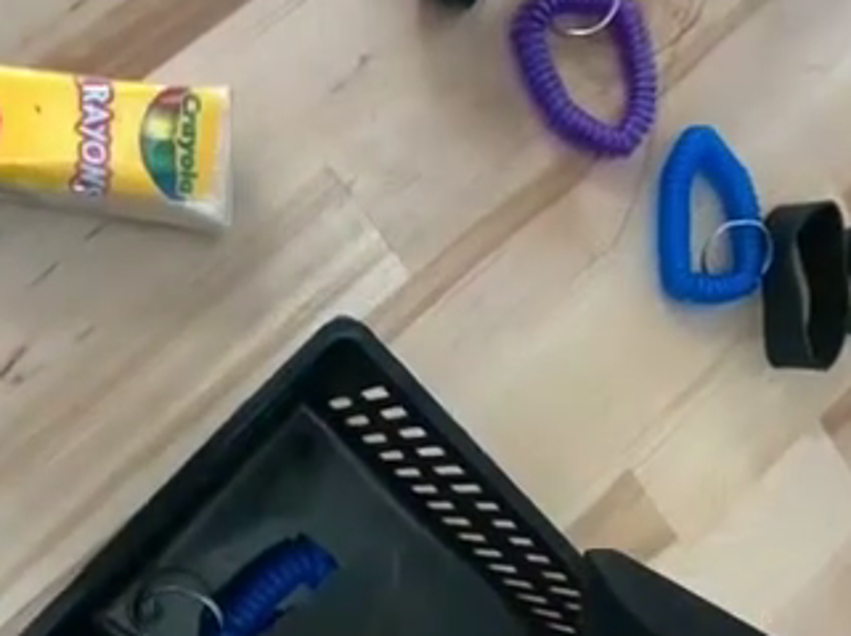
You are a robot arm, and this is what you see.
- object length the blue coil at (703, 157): 6 centimeters
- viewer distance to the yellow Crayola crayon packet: 21 centimeters
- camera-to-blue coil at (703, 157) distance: 28 centimeters
